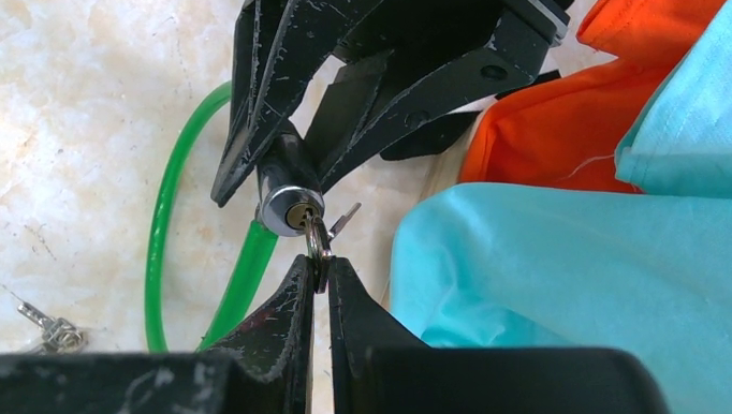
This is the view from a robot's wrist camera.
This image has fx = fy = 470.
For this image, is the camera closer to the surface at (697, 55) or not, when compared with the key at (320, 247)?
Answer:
no
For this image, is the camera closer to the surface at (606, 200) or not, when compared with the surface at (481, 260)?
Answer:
yes
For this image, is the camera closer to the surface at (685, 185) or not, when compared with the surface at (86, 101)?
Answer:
yes
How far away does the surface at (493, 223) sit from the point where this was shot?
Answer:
37.5 centimetres
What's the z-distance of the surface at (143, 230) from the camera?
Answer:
35.9 centimetres
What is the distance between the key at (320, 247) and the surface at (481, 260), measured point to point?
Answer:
27.8 centimetres
